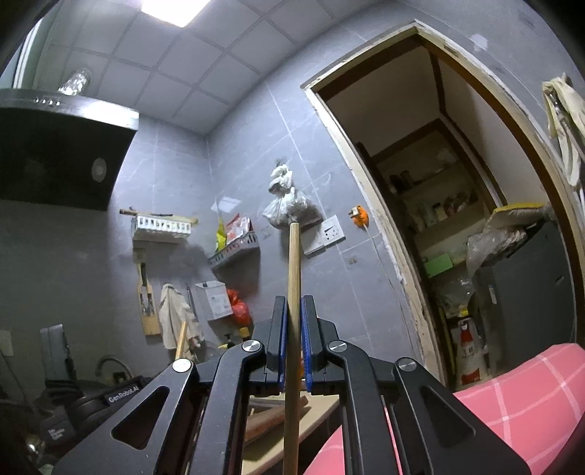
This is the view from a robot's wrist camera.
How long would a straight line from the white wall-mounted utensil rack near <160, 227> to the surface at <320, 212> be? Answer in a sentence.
They're about 62.8cm apart.
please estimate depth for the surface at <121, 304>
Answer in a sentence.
That's 62.8cm.
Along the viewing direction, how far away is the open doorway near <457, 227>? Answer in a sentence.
I'd say 153.2cm.
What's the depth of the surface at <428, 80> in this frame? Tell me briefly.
113.7cm or so.
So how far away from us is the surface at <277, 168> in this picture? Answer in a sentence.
It's roughly 88.8cm from the lens.
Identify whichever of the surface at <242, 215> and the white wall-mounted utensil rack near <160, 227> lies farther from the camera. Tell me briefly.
Farther: the surface at <242, 215>
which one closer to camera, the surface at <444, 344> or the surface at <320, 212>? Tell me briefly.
Closer: the surface at <320, 212>
